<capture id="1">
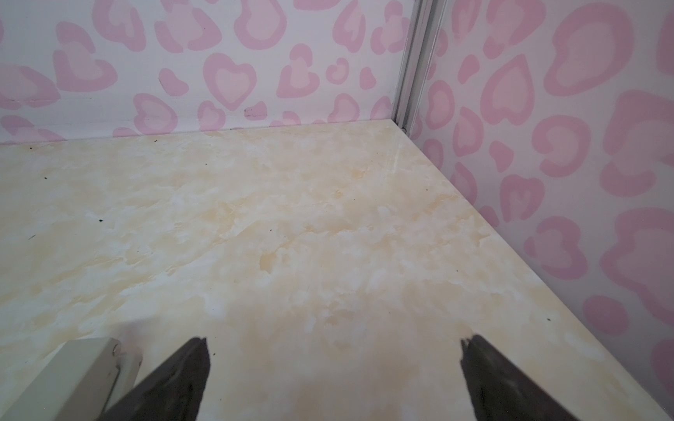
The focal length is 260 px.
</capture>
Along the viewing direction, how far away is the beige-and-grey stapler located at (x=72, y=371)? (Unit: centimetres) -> 13.7 centimeters
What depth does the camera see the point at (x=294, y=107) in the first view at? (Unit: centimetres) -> 43.9 centimeters
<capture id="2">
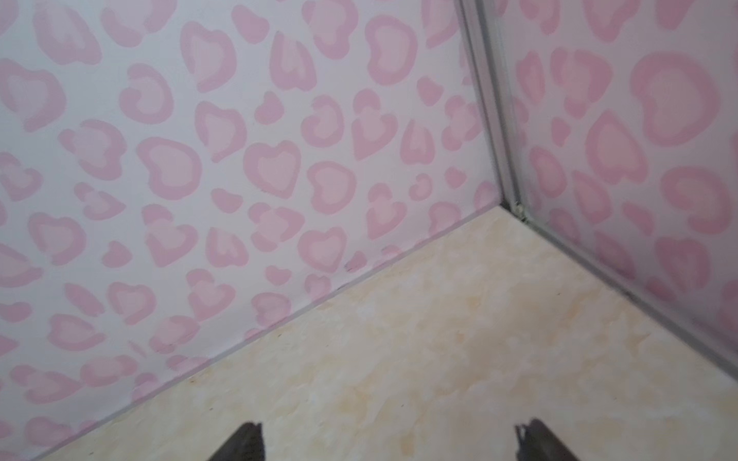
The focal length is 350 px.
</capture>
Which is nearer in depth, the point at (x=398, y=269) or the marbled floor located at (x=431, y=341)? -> the marbled floor located at (x=431, y=341)
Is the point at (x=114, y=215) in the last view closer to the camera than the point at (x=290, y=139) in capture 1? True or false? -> false
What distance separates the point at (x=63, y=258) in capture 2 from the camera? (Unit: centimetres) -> 45.6 centimeters
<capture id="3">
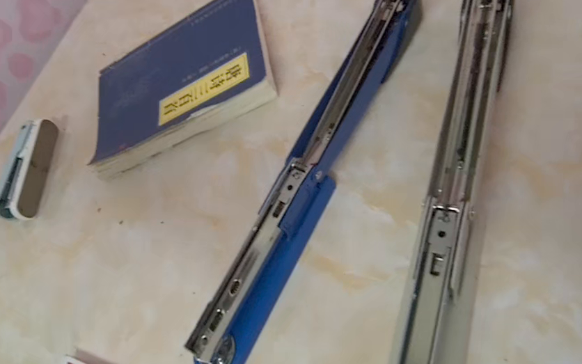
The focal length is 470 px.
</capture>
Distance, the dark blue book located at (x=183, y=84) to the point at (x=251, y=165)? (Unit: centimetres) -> 10.5 centimeters
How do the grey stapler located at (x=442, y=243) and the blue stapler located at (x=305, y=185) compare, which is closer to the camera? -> the grey stapler
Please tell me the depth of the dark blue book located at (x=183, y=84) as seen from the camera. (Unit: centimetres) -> 40.9 centimeters
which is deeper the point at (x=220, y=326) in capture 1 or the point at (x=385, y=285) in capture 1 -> the point at (x=385, y=285) in capture 1
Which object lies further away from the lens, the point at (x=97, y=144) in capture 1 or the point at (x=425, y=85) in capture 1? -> the point at (x=425, y=85) in capture 1
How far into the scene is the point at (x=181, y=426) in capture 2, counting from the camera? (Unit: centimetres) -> 44.3 centimeters
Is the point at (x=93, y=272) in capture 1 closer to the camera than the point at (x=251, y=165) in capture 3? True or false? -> true
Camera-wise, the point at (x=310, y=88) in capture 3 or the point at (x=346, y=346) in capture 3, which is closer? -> the point at (x=346, y=346) in capture 3
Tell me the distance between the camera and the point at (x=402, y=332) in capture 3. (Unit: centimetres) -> 28.5 centimeters
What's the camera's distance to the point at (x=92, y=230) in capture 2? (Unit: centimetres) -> 45.0 centimeters
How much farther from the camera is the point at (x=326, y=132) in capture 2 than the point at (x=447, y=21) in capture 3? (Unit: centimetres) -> 11.4 centimeters
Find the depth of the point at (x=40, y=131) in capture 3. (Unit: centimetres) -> 45.3 centimeters
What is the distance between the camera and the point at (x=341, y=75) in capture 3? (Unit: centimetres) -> 33.2 centimeters
